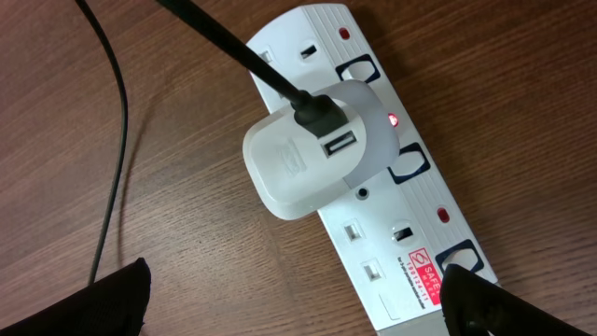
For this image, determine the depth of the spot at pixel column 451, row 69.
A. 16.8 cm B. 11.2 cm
A.
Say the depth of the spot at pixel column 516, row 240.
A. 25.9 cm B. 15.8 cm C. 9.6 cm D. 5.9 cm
B.
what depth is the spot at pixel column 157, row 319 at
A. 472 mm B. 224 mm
B.
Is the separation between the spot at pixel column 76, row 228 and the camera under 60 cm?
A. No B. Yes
B.
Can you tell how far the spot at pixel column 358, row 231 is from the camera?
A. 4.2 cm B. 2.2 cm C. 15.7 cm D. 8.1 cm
C.
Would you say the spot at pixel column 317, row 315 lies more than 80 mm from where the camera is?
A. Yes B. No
A.
